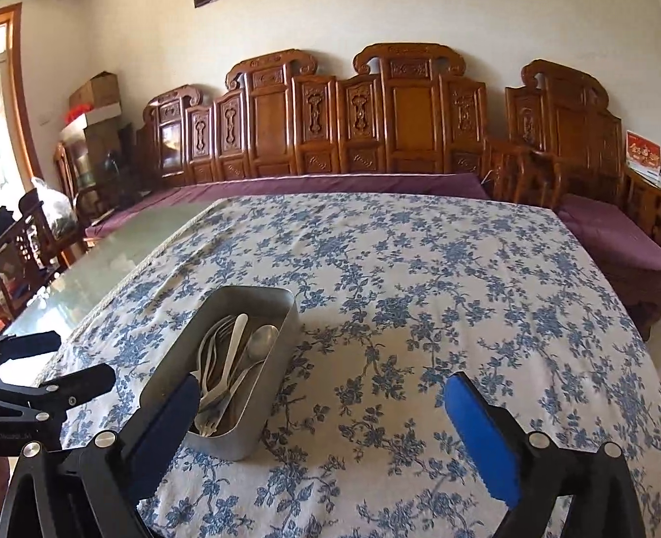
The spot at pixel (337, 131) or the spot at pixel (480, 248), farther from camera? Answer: The spot at pixel (337, 131)
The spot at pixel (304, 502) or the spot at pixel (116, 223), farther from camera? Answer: The spot at pixel (116, 223)
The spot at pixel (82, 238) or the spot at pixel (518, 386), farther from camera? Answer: The spot at pixel (82, 238)
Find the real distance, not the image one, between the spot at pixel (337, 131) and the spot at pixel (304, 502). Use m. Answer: 1.44 meters
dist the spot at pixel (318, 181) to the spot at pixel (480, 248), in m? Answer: 0.92 meters
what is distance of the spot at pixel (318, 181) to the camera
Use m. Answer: 1.30 meters
